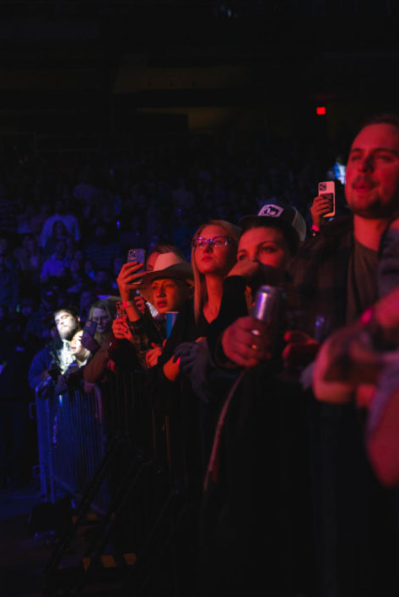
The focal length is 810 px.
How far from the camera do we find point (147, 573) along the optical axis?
3.34 metres

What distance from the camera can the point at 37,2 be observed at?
19.4 meters

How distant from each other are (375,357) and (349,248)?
1.18 meters

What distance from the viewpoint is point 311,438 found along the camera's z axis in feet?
6.19

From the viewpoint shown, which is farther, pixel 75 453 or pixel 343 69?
pixel 343 69

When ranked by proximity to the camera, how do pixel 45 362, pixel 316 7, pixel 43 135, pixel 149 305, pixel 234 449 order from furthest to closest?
pixel 43 135 → pixel 316 7 → pixel 45 362 → pixel 149 305 → pixel 234 449

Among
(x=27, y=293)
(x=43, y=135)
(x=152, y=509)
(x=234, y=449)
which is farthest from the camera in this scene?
(x=43, y=135)

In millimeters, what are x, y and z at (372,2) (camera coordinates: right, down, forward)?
(4319, -7415, 20150)

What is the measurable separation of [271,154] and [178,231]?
18.9ft

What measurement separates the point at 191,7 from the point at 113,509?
17.7 meters

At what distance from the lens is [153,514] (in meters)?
4.00

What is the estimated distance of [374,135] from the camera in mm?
2225

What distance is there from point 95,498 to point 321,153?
12660mm

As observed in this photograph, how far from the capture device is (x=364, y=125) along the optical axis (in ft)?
7.56

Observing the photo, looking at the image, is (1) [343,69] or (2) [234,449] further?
(1) [343,69]

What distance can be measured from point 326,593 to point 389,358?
0.82 metres

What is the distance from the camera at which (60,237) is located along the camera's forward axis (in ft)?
39.1

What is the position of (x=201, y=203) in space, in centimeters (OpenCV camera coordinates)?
(3, -172, 1455)

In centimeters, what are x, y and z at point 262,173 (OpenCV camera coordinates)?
(127, -253, 1626)

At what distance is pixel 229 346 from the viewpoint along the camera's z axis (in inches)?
81.8

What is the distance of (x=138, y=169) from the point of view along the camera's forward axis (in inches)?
647

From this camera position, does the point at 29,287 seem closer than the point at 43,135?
Yes

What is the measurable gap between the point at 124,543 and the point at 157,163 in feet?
42.2
